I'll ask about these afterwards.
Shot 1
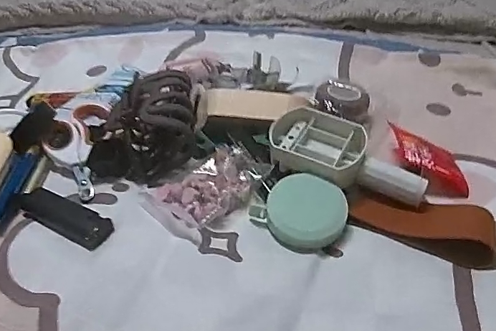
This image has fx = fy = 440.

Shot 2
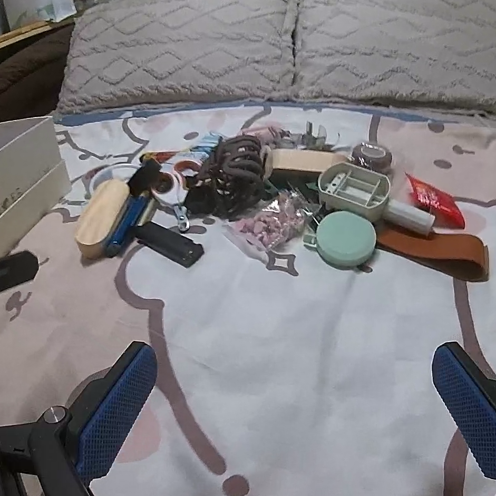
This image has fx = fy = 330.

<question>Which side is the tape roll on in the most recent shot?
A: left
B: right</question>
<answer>B</answer>
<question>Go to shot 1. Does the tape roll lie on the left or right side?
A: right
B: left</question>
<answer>A</answer>
